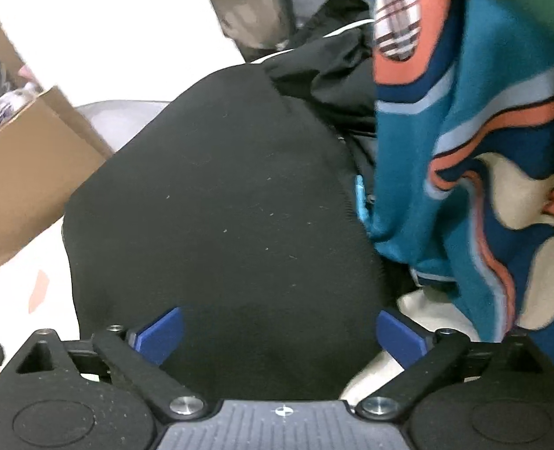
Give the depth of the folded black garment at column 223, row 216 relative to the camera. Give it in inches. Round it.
I'd estimate 10 inches.

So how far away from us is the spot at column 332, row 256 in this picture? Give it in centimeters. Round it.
Somewhere near 24 centimeters.

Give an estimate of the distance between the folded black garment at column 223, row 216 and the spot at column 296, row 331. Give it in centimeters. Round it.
Estimated: 11 centimeters.

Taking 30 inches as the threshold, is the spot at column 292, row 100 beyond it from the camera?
No

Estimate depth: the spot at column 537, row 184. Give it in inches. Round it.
I'd estimate 4 inches.

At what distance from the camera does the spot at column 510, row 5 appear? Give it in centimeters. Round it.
About 6 centimeters.

